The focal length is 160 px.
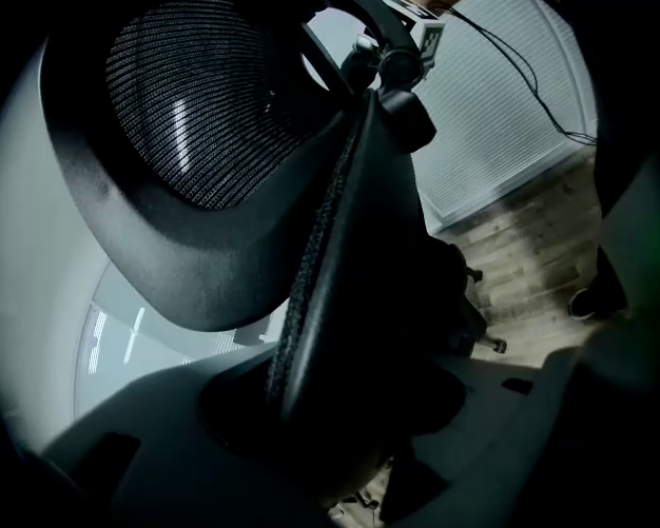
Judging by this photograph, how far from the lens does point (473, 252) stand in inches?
31.90

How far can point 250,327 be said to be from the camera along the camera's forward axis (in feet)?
3.992

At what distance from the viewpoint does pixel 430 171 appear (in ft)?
2.436

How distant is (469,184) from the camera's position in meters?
0.728

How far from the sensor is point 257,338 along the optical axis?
1.202 meters

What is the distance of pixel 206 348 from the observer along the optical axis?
3.278ft

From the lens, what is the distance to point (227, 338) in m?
1.108

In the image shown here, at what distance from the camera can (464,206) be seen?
847 millimetres
